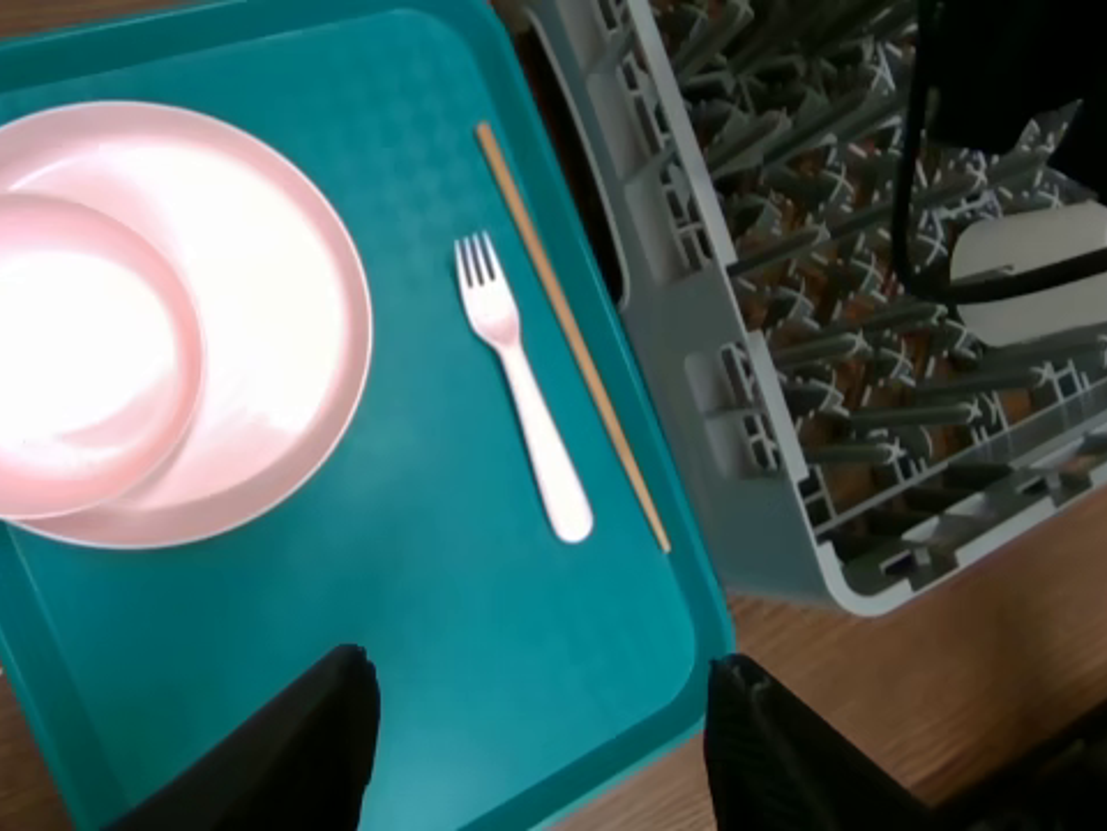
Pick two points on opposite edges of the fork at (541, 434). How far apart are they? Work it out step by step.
Real size ≈ 16.0 cm
Edges: (464, 241), (583, 539)
Size in pixels = √((583 - 464)² + (539 - 241)²) = 321 px
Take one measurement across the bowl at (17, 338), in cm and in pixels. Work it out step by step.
Real size ≈ 12.0 cm
Edges: (13, 195), (13, 518)
Size in pixels = 518 - 195 = 323 px
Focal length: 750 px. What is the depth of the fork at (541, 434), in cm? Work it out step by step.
Depth = focal length × real size / size in pixels = 750 × 16.0 / 321 = 37.4 cm
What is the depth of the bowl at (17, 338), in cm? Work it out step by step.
Depth = focal length × real size / size in pixels = 750 × 12.0 / 323 = 27.9 cm
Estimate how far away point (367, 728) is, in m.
0.094
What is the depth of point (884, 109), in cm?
43.9
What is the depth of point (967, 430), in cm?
45.4
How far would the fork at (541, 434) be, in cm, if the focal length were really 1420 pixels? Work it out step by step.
Depth = focal length × real size / size in pixels = 1420 × 16.0 / 321 = 70.8 cm
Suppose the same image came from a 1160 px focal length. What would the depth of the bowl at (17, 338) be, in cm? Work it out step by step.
Depth = focal length × real size / size in pixels = 1160 × 12.0 / 323 = 43.1 cm
